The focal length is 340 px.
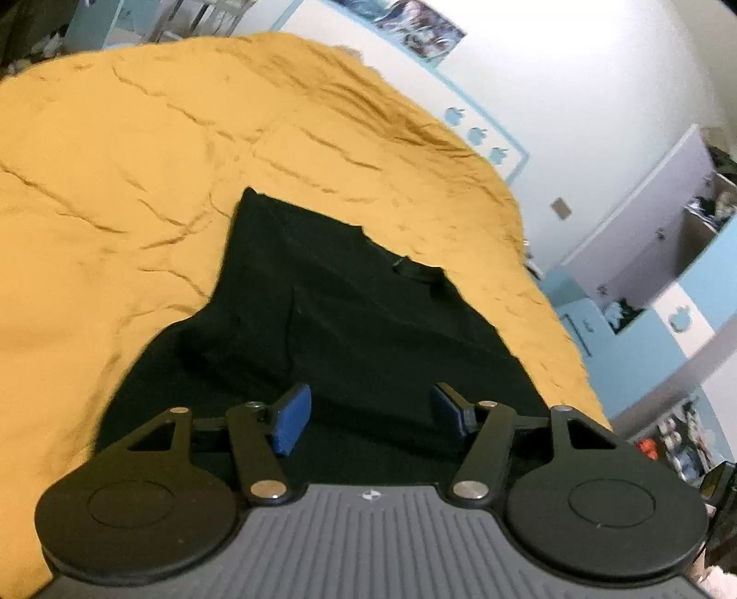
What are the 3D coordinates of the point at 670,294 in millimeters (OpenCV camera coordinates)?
(1582, -81, 1330)

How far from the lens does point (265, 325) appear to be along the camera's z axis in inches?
10.86

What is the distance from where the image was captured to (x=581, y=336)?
1782 millimetres

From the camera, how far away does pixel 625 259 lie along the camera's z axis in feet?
5.52

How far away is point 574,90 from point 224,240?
2066 mm

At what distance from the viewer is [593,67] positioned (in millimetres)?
1306

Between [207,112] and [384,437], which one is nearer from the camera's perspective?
[384,437]

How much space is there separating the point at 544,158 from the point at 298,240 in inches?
74.58

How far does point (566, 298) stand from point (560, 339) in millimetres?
1293

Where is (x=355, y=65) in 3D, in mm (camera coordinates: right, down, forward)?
(-76, -1070, 1237)

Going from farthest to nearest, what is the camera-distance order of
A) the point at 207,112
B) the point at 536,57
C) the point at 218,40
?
the point at 536,57
the point at 218,40
the point at 207,112

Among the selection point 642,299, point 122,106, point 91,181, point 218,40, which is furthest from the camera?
point 642,299

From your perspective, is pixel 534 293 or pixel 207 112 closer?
pixel 207 112

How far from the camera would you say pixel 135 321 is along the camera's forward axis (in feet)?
0.70

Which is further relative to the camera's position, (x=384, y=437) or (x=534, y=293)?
(x=534, y=293)

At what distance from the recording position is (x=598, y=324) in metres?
1.70

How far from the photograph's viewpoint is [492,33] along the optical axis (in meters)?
1.29

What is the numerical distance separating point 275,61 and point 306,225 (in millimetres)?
1024

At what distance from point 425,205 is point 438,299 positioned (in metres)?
0.53

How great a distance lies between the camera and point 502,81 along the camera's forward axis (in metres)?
1.46

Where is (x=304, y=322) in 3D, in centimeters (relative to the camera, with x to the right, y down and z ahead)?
(-6.0, 1.1, 29.7)

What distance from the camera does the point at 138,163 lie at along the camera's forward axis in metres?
0.31

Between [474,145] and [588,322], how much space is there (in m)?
1.22
